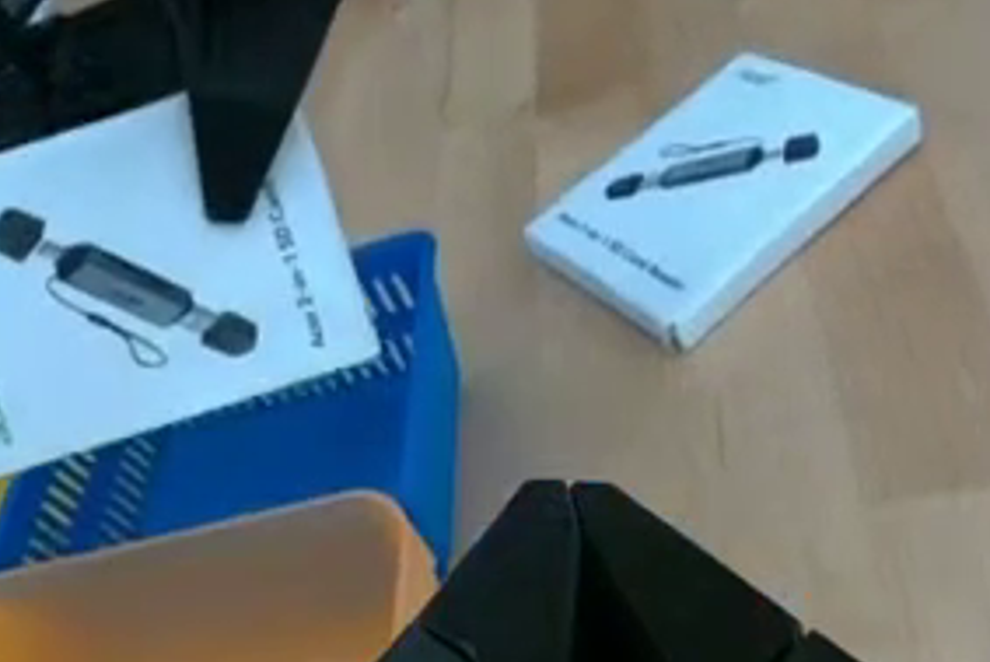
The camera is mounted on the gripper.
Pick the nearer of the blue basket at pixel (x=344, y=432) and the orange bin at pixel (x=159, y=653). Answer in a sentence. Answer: Of the blue basket at pixel (x=344, y=432) and the orange bin at pixel (x=159, y=653), nearest the camera position is the orange bin.
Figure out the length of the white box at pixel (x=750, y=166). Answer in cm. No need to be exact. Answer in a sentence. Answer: From one end to the other, the white box at pixel (x=750, y=166) is roughly 12 cm.
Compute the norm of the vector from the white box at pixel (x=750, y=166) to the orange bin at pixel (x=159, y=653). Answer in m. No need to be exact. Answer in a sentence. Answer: The direct distance between the white box at pixel (x=750, y=166) and the orange bin at pixel (x=159, y=653) works out to 0.26 m.
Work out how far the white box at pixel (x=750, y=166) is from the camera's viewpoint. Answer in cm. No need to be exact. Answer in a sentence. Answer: The z-distance from the camera to the white box at pixel (x=750, y=166) is 40 cm.
